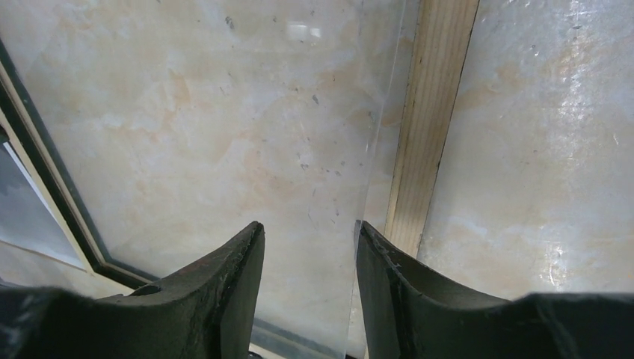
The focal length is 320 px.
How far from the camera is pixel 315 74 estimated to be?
15.5cm

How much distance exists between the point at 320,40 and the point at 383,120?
4.7cm

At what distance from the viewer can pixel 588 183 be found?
0.436 ft

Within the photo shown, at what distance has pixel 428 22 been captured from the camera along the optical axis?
0.369ft

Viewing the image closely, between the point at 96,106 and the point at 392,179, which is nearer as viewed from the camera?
the point at 392,179

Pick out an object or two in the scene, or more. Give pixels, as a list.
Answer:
- clear pane (367, 187)

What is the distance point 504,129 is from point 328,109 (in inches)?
3.12

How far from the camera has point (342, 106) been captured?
0.521 feet

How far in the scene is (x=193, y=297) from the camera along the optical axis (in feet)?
0.215

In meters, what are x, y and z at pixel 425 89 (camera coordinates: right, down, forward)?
(0.041, -0.035, 0.123)

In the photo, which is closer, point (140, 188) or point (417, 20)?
point (417, 20)

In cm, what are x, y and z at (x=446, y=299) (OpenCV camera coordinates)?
(2.6, 2.4, 6.5)

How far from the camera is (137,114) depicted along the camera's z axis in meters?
0.221

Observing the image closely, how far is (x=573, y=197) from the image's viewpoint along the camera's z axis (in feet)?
0.453

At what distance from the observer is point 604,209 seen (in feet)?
0.445

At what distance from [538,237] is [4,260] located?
0.755m

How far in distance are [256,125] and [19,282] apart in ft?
2.224

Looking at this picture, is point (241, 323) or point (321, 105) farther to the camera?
point (321, 105)
